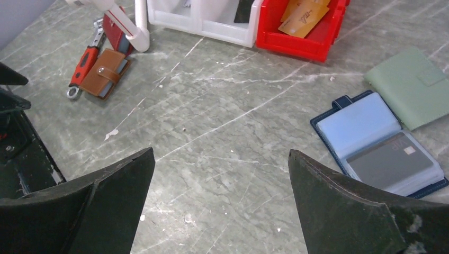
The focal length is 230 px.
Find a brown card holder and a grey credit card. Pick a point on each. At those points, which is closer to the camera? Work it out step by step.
Brown card holder: pixel (101, 79), depth ≈ 46.7 cm
Grey credit card: pixel (393, 160), depth ≈ 30.0 cm
Comparison: 30.0 < 46.7
Answer: grey credit card
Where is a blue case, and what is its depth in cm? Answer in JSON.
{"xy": [343, 101], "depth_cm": 34.0}
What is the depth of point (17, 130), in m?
0.50
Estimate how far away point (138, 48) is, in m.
0.48
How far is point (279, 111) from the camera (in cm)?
37.9
